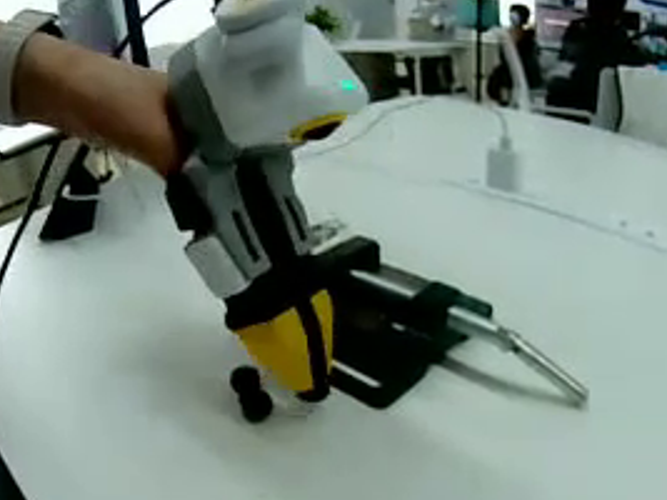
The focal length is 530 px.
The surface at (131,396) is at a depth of 312 mm.
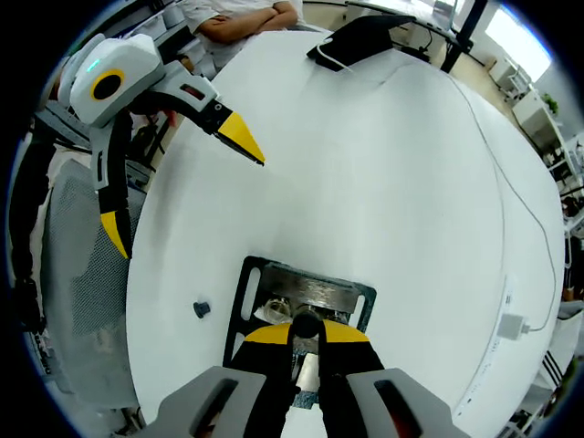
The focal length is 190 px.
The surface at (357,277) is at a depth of 186 mm.
